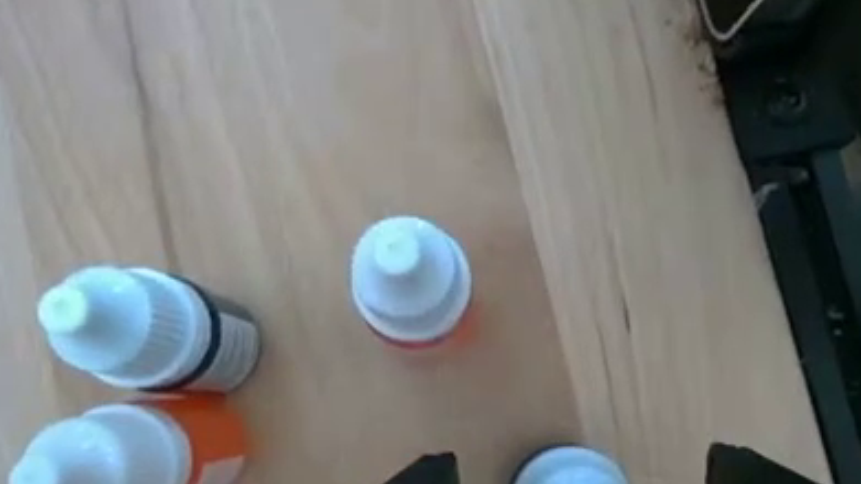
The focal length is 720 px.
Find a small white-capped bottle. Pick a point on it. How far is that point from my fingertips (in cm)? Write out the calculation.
Where the fingertips would meet: pixel (578, 466), depth ≈ 11.0 cm
Small white-capped bottle: pixel (157, 335), depth ≈ 9.9 cm
Ahead = object depth - fingertip depth = 9.9 - 11.0 = -1.1 cm
Right of the fingertips ≈ -5.9 cm
Down from the fingertips ≈ -2.0 cm
Straight-line distance = √(ahead² + right² + down²) = √((-1.1)² + (-5.9)² + (-2.0)²) = 6.3 cm
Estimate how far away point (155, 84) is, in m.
0.140
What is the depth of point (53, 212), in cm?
13.7
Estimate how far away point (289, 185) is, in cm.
13.9
